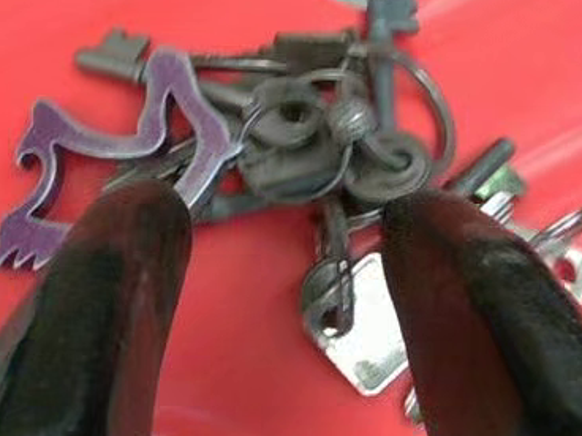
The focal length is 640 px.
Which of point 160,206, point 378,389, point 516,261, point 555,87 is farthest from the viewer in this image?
point 555,87

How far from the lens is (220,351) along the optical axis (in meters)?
0.123

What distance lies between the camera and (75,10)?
0.160 metres

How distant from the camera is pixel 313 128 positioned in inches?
5.19

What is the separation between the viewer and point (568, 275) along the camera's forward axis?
0.441 ft

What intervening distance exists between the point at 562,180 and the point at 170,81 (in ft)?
0.289

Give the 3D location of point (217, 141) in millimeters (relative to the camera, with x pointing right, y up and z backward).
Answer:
(-16, 16, -133)

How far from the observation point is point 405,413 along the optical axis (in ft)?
0.397

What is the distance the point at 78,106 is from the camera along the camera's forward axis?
149 mm

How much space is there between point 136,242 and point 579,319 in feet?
0.158

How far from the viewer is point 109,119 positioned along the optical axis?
148 mm

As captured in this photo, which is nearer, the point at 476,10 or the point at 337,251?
the point at 337,251

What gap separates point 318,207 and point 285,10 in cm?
5.7

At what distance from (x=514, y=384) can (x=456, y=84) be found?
0.334 ft

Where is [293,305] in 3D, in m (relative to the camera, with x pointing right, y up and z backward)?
(0.000, -0.018, -0.128)

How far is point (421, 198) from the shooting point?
0.107m

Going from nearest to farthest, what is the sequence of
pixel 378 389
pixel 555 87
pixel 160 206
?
pixel 160 206, pixel 378 389, pixel 555 87

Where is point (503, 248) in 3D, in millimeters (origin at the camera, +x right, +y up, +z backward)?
(23, -3, -70)

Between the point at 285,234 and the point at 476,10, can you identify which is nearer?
the point at 285,234

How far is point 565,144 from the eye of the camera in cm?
14.4

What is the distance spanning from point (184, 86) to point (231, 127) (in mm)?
15

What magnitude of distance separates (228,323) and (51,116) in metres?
0.062
